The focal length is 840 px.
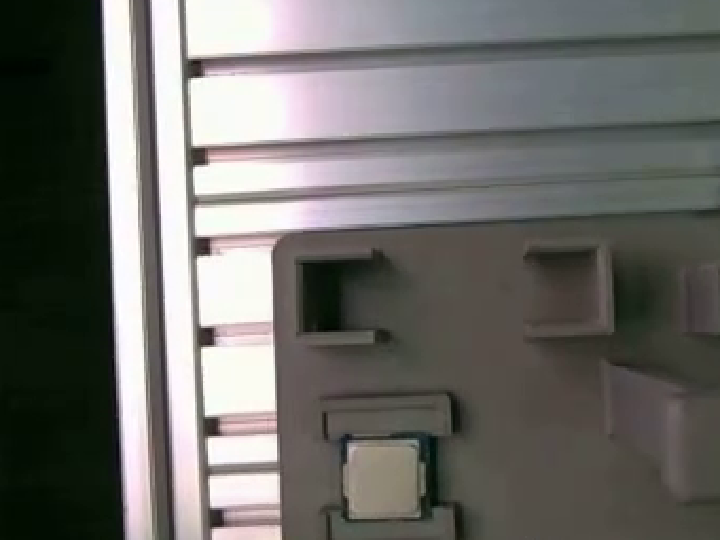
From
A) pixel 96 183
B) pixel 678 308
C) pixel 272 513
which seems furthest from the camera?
pixel 96 183

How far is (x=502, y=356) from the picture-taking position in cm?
36.2

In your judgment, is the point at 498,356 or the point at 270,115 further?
the point at 270,115

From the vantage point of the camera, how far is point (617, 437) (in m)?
0.349

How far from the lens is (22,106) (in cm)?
129.4

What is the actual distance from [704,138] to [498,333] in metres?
0.128

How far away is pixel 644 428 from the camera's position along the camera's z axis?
11.28 inches

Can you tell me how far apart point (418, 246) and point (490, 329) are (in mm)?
48

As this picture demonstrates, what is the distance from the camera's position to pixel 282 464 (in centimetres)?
37.0

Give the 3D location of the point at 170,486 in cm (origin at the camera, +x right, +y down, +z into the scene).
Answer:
(-8.4, 9.7, 39.0)

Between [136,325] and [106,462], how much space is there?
3.110 feet

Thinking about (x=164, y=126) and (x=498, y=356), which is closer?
(x=498, y=356)

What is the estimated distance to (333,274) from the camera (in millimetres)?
369

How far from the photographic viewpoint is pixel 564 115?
370 millimetres

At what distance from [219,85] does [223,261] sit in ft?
0.260

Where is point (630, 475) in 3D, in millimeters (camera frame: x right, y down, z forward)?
(118, 90, 354)

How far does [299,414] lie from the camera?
371 millimetres
